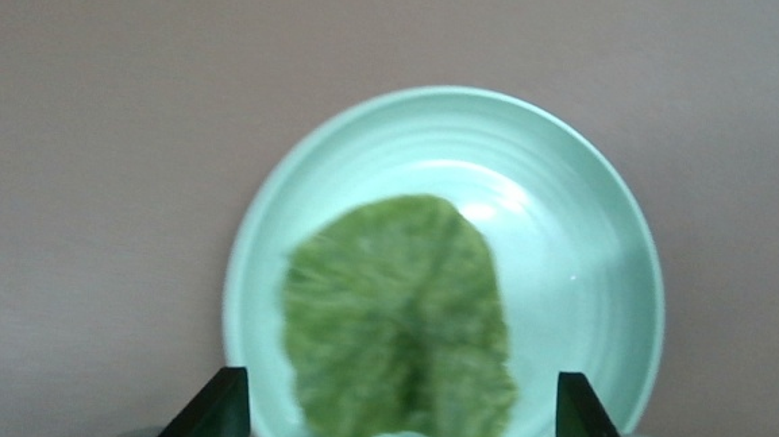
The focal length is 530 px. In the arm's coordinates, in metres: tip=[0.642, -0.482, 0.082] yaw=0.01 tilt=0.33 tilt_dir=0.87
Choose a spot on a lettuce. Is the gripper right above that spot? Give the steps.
Lettuce: pixel (397, 323)
Where the gripper would land: (380, 364)
Gap right in the image ≈ 0.007 m
Gap up in the image ≈ 0.018 m
Image right, in the arm's axes = (cos(yaw), sin(yaw)) = (cos(0.01), sin(0.01)) = (1.000, 0.010)
Image up, in the arm's axes = (-sin(yaw), cos(yaw)) = (-0.010, 1.000)
Move = gap right * image right + gap up * image up = 0.007 * (1.000, 0.010) + 0.018 * (-0.010, 1.000) = (0.007, 0.018) m
Goal = tip + move = (0.642, -0.482) + (0.007, 0.018) = (0.649, -0.464) m
Length of the move = sqrt(0.007^2 + 0.018^2) = 0.019 m
Lined up (within 0.02 m)? 0.019 < 0.02, so yes
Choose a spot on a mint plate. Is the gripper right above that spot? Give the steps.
Mint plate: pixel (601, 273)
Where the gripper would land: (380, 364)
Gap right in the image ≈ 0.116 m
Gap up in the image ≈ 0.038 m
Image right, in the arm's axes = (cos(yaw), sin(yaw)) = (cos(0.01), sin(0.01)) = (1.000, 0.010)
Image up, in the arm's axes = (-sin(yaw), cos(yaw)) = (-0.010, 1.000)
Move = gap right * image right + gap up * image up = 0.116 * (1.000, 0.010) + 0.038 * (-0.010, 1.000) = (0.116, 0.039) m
Goal = tip + move = (0.642, -0.482) + (0.116, 0.039) = (0.758, -0.443) m
Length of the move = sqrt(0.116^2 + 0.039^2) = 0.122 m
Lined up (within 0.02 m)? 0.122 >= 0.02, so no
